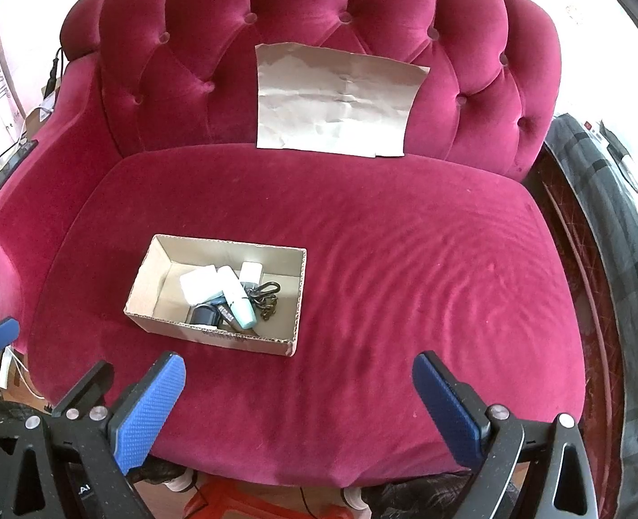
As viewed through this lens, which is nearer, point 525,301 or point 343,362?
point 343,362

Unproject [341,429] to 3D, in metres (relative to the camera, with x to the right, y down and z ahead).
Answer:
(0.031, 0.203, 0.287)

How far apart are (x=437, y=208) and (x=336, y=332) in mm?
300

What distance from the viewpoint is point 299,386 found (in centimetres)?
31.0

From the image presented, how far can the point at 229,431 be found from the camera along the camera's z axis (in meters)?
0.277

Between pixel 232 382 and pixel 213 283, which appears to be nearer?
pixel 232 382

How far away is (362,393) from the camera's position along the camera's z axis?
0.310 m

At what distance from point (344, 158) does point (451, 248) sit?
26.9 cm

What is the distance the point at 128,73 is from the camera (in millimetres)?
404

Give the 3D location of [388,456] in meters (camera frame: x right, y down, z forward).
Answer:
(0.092, 0.244, 0.273)

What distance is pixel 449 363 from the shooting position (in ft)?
1.098

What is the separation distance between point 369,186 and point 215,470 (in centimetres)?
52.3

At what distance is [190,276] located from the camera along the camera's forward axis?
1.125ft

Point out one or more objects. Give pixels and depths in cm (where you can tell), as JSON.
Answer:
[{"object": "grey checked cloth", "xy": [612, 276]}, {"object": "red stool", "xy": [256, 511]}, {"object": "box", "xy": [220, 337], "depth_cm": 28.7}]

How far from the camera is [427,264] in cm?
41.2

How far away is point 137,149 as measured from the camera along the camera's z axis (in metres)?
0.550

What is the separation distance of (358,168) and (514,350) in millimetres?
432

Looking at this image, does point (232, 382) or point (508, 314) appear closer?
point (232, 382)
